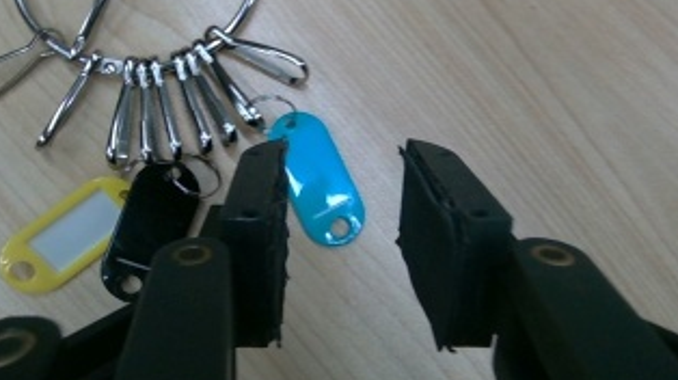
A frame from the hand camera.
Q: Longest side of the yellow tag at pixel column 59, row 242 — how long?
Options: 44 mm | 22 mm
A: 44 mm
Q: is the yellow tag at pixel column 59, row 242 thinner than 43 mm across
Options: No | Yes
A: Yes
